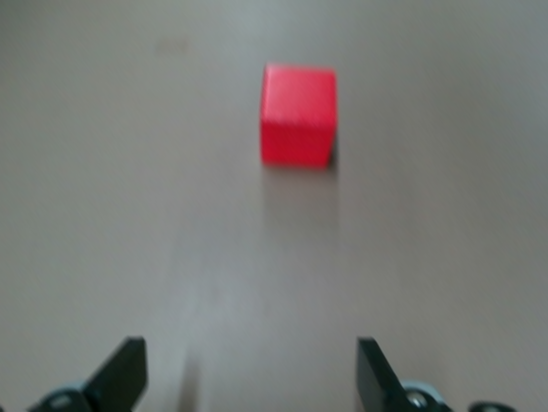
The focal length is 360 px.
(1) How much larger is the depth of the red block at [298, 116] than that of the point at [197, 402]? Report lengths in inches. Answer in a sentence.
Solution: Subtracting the depth of the point at [197, 402] from that of the red block at [298, 116] gives 1.5 inches.
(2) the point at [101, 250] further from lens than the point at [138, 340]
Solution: yes
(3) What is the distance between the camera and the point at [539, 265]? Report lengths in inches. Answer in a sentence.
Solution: From where the picture was taken, the point at [539, 265] is about 8.8 inches away.
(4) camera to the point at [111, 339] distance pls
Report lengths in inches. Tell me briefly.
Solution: The camera depth at the point at [111, 339] is 7.7 inches.
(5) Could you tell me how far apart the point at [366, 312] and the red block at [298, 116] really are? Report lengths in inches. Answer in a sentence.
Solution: The segment joining the point at [366, 312] and the red block at [298, 116] has a length of 4.9 inches.
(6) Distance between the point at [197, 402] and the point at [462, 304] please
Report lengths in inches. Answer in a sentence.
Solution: The distance from the point at [197, 402] to the point at [462, 304] is 6.3 inches.
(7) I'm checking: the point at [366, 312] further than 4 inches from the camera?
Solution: yes
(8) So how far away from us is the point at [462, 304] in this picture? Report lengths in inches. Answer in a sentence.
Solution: The range from the camera to the point at [462, 304] is 8.3 inches.
